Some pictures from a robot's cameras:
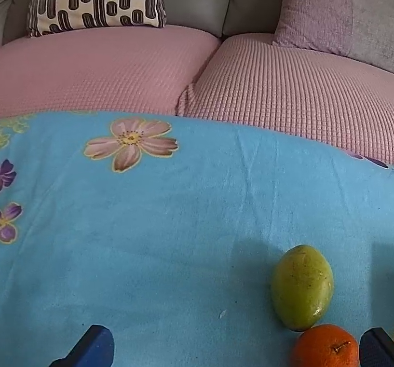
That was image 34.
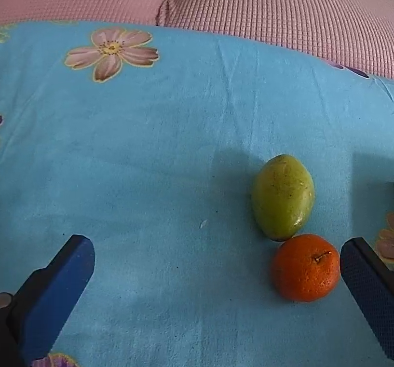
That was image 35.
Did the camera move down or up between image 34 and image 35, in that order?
down

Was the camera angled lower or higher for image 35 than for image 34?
lower

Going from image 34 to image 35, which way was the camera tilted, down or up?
down

